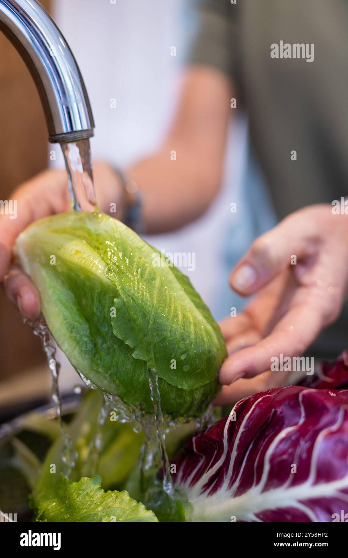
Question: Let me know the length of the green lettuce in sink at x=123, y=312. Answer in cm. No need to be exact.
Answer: About 14cm, I think.

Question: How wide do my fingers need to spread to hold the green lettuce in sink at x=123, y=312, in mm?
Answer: Best guess: 77mm.

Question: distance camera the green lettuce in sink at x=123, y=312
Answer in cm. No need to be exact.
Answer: Roughly 42cm from the viewpoint.

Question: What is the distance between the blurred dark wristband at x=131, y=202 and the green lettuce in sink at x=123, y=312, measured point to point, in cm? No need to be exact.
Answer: roughly 32cm

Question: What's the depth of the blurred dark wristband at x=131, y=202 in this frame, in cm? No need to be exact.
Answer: The depth is 72cm.

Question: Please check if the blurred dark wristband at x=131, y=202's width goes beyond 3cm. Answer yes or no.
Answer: no

